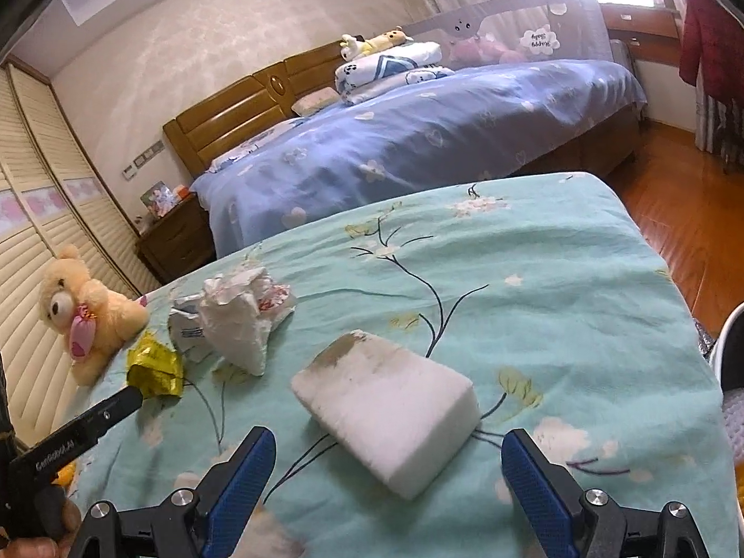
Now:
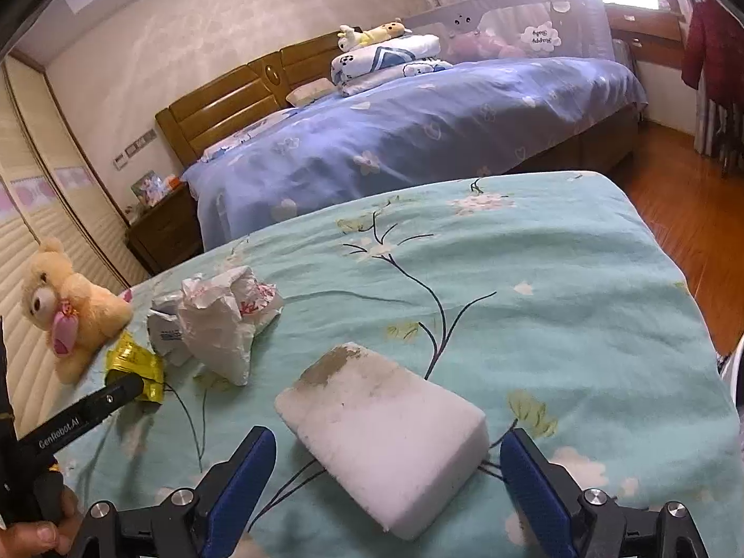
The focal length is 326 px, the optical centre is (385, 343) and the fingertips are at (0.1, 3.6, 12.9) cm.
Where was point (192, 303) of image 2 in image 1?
[214, 300]
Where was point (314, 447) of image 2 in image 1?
[325, 415]
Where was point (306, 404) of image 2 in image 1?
[318, 381]
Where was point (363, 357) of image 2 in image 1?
[368, 341]
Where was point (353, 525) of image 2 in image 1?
[360, 490]
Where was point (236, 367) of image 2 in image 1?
[254, 358]
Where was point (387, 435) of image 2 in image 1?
[389, 402]
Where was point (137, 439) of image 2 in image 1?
[156, 431]
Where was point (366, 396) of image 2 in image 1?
[370, 372]
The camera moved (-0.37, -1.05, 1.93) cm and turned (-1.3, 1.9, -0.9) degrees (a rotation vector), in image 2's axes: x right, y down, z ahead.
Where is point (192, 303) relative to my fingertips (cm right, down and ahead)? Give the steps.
In image 1: (214, 300)
Lens distortion: large, but it has little effect on this depth
Corrected for the turn = (214, 300) rotated by (1.3, -1.9, 0.9) degrees = (200, 289)
Disparity in y = 289 − 303 = -14 px
Pixels from centre = 289 − 343 = -54 px
Depth = (focal length × move down − pixels from centre × move ahead) / disparity = (326 × (-1.05) − (-54) × 1.93) / (-14) = (-342.3 − (-104.22)) / (-14) = -238.08 / (-14) = 17.0 cm
Right of the camera ≈ -11.6 cm
Down from the camera ≈ -2.4 cm
Offset = (right, down, depth) − fingertips = (-11.6, -2.4, 17.0) − (0.1, 3.6, 12.9) = (-11.7, -6.0, 4.1) cm
Between the fingers? no
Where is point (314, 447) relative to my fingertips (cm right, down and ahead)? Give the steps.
In image 1: (325, 415)
Lens distortion: too large to triangulate
Depth ≈ 11.0 cm
Right of the camera ≈ -2.5 cm
Down from the camera ≈ 3.7 cm
Offset = (right, down, depth) − fingertips = (-2.5, 3.7, 11.0) − (0.1, 3.6, 12.9) = (-2.6, 0.1, -1.9) cm
Between the fingers? maybe
